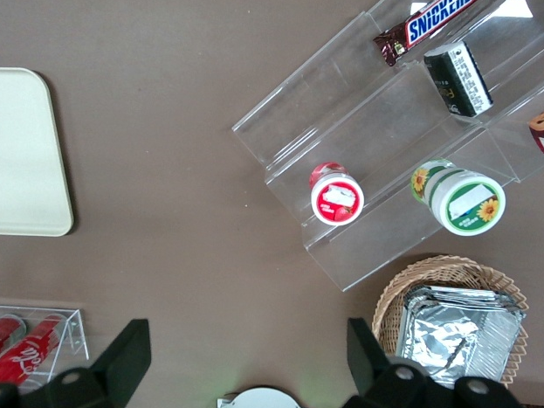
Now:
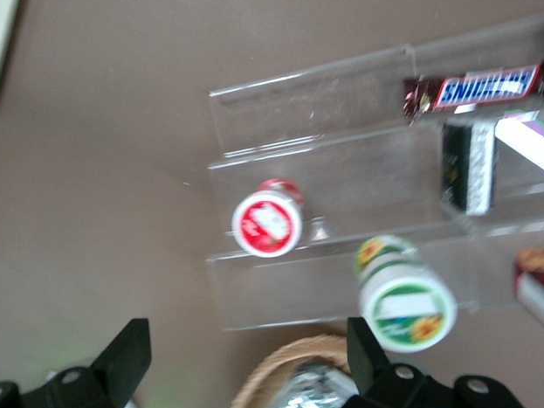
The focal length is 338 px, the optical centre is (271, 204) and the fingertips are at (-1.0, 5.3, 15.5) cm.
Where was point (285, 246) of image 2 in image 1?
[358, 208]
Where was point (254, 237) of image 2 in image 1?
[334, 213]
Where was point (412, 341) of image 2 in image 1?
[485, 221]
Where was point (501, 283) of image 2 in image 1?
[528, 151]
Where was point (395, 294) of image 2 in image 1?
[456, 197]
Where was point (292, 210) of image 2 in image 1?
[350, 180]
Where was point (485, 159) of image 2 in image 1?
[470, 69]
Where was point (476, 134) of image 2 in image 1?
[453, 55]
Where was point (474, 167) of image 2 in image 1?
[464, 78]
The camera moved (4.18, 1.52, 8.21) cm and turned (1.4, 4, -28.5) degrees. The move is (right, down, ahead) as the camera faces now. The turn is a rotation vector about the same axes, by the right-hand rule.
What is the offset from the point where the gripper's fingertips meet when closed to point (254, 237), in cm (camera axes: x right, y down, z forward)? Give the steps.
Match in image 1: (334, 213)
Lens distortion: small
With the camera's turn undone = (334, 213) rotated by (-1.4, -4, 28.5) degrees = (297, 244)
Parallax in x = 297 - 254 = 43 px
Pixels from centre = 297 - 271 = 26 px
Depth = (focal length * move right - pixels from centre * move ahead) / parallax = (338 * 4.18 - 26 * 8.21) / 43 = (1412.84 - 213.46) / 43 = 1199.38 / 43 = 27.9 cm
Right of the camera = (x - centre x) * depth / focal length = (254 - 271) * 27.9 / 338 = -1.4 cm
Down from the camera = (y - centre y) * depth / focal length = (237 - 204) * 27.9 / 338 = 2.7 cm
From the fingertips = (right, down, depth) - fingertips = (-1.4, 2.7, 27.9) - (-1.0, 5.3, 15.5) = (-0.4, -2.6, 12.4) cm
Between the fingers? no
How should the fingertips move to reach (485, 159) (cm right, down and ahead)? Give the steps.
Match in image 1: (470, 69)
Lens distortion: small
With the camera's turn undone = (470, 69) rotated by (-1.4, -4, 28.5) degrees = (475, 184)
Parallax in y = 184 - 159 = 25 px
Pixels from centre = 184 - 204 = -20 px
Depth = (focal length * move down - pixels from centre * move ahead) / parallax = (338 * 1.52 - (-20) * 8.21) / 25 = (513.76 - (-164.2)) / 25 = 677.96 / 25 = 27.1 cm
Right of the camera ~ 17.4 cm
Down from the camera ~ -3.7 cm
From the fingertips = (right, down, depth) - fingertips = (17.4, -3.7, 27.1) - (-1.0, 5.3, 15.5) = (18.4, -9.0, 11.6) cm
Between the fingers? no
